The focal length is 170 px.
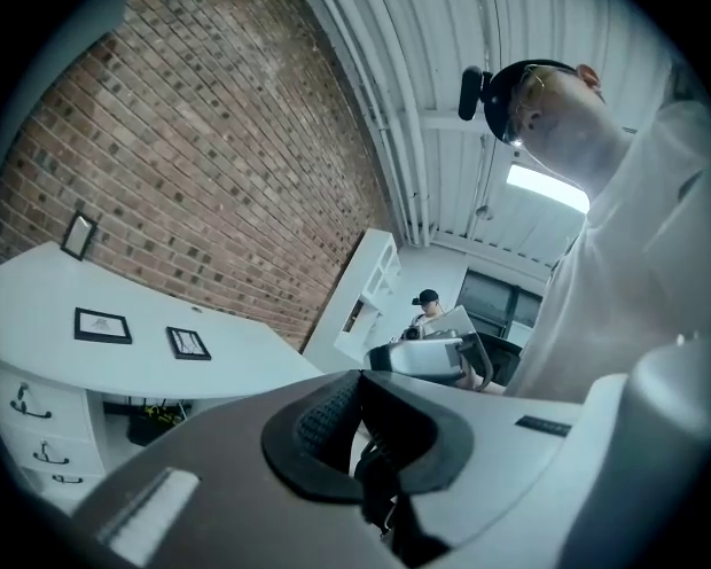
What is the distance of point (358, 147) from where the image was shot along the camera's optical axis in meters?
1.279

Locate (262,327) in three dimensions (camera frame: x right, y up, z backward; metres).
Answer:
(-0.582, -0.267, -0.988)

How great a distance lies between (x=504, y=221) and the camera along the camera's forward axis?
6.081ft

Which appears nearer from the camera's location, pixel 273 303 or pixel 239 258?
pixel 239 258

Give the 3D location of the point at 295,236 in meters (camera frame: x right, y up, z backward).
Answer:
(-0.409, 0.325, -1.123)

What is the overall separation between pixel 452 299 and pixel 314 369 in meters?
2.319

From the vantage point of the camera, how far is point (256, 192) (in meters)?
0.791

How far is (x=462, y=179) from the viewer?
168.3 cm

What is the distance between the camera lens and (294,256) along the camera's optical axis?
117.6 cm

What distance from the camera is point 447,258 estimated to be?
263.4 centimetres

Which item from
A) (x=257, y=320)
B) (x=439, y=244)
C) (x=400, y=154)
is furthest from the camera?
(x=439, y=244)

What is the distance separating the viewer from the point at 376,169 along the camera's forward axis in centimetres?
160.9

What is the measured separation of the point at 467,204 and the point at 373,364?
2.675 metres

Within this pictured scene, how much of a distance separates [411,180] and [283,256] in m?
1.506

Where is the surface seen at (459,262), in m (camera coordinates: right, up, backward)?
(1.688, 0.367, -2.562)

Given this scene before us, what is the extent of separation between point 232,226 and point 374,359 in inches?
38.47

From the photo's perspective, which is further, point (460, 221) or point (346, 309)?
point (460, 221)

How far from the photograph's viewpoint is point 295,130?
79.9 cm

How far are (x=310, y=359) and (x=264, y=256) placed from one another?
989mm

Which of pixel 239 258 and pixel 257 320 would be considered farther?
pixel 257 320

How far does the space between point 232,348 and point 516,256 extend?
3.543 m

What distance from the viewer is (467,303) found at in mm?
2510

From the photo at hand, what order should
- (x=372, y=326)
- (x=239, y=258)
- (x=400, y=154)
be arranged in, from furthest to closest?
(x=372, y=326) > (x=400, y=154) > (x=239, y=258)
